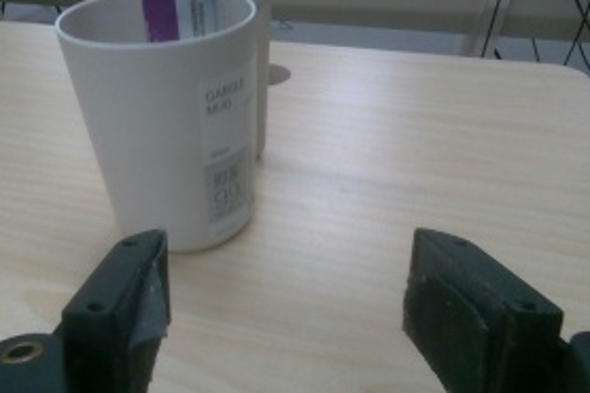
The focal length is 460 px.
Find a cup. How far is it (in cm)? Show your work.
Pixel: (170, 126)
Opposite edges: (85, 122), (253, 122)
Size in pixels = 253 − 85 = 168 px
Actual size ≈ 6.6 cm
Distance = focal length × actual size / size in pixels = 460 × 6.6 / 168 = 18.1 cm
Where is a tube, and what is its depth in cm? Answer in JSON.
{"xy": [177, 3], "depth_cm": 16.2}
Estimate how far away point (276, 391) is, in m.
0.163
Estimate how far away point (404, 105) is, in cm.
33.1
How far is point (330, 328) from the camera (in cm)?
18.4
